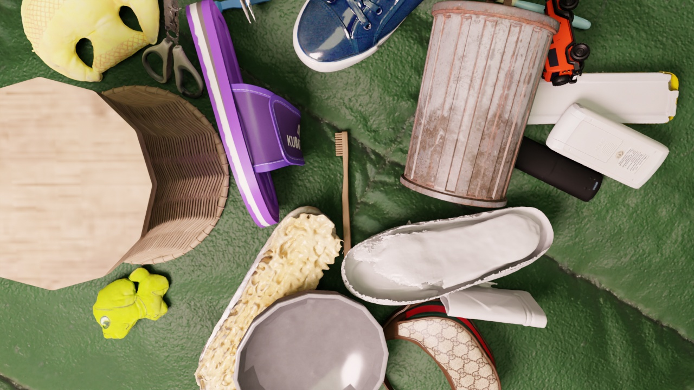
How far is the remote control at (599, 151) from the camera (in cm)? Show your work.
Opposite edges: (556, 123), (656, 170)
Real span parallel to the image plane ≈ 13.1 cm
Span in the image = sqrt((656 - 556)^2 + (170 - 123)^2) = 110 px
Focal length ≈ 500 px
Depth = focal length * real span / span in the image = 500 * 13.1 / 110 = 59.5 cm
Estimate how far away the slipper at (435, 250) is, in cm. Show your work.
Opposite edges: (342, 278), (554, 235)
Real span parallel to the image plane ≈ 25.8 cm
Span in the image = sqrt((554 - 342)^2 + (278 - 235)^2) = 216 px
Depth = focal length * real span / span in the image = 500 * 25.8 / 216 = 59.7 cm
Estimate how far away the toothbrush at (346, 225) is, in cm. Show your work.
Opposite edges: (341, 132), (345, 255)
Real span parallel to the image plane ≈ 15.5 cm
Span in the image = sqrt((345 - 341)^2 + (255 - 132)^2) = 123 px
Depth = focal length * real span / span in the image = 500 * 15.5 / 123 = 63.0 cm
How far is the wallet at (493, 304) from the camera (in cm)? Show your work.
Opposite edges: (440, 300), (545, 314)
Real span parallel to the image plane ≈ 12.7 cm
Span in the image = sqrt((545 - 440)^2 + (314 - 300)^2) = 106 px
Depth = focal length * real span / span in the image = 500 * 12.7 / 106 = 59.9 cm
